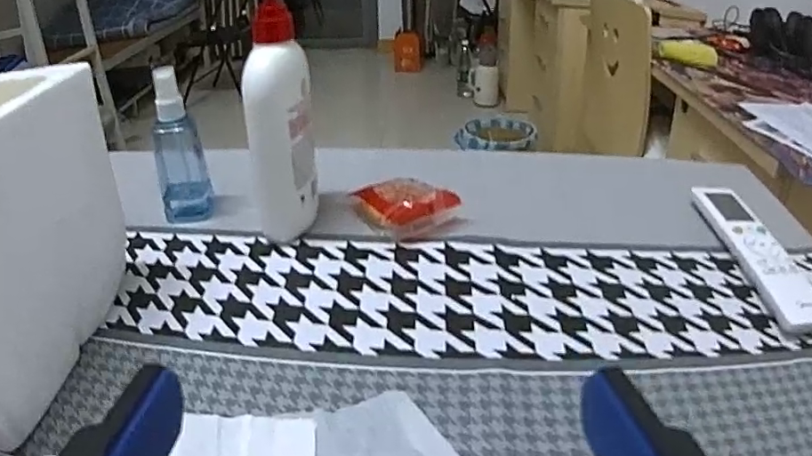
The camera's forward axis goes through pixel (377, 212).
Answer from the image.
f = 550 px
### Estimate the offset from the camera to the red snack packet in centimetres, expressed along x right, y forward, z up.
(1.8, 41.0, 1.5)

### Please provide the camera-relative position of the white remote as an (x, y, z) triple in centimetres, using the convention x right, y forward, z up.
(28.9, 34.1, -2.7)

